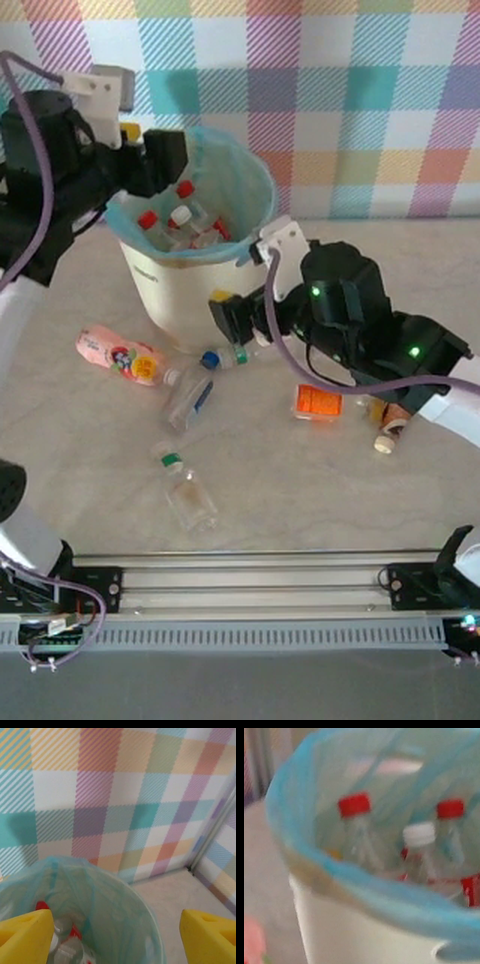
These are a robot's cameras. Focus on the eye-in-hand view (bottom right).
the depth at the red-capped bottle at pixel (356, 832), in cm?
36.7 centimetres
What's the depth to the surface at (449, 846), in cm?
44.8 centimetres
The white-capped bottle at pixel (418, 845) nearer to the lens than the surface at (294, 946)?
yes
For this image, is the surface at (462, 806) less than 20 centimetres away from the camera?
no
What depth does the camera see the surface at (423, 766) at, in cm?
43.5 centimetres
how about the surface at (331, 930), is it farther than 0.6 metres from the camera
no
